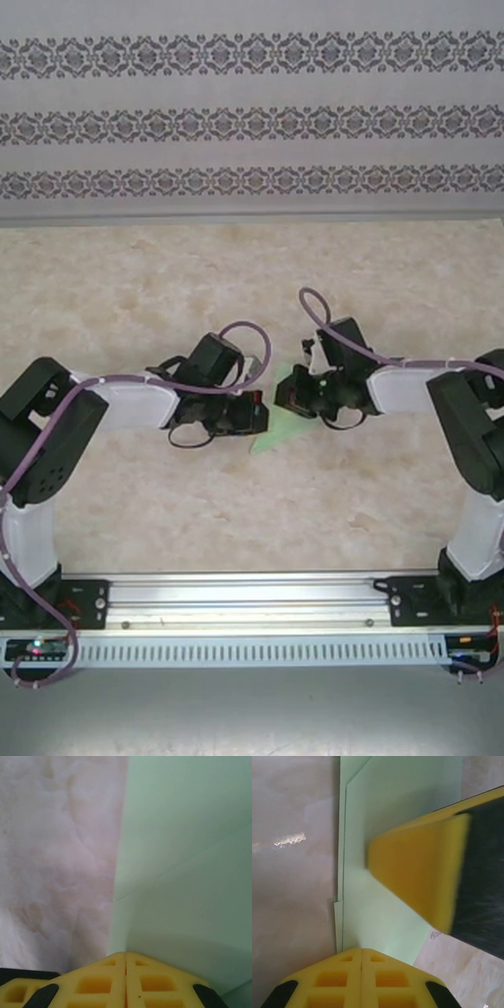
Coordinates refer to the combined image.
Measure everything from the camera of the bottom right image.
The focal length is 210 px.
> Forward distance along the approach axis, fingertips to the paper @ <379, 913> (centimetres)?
approx. 1.4 cm
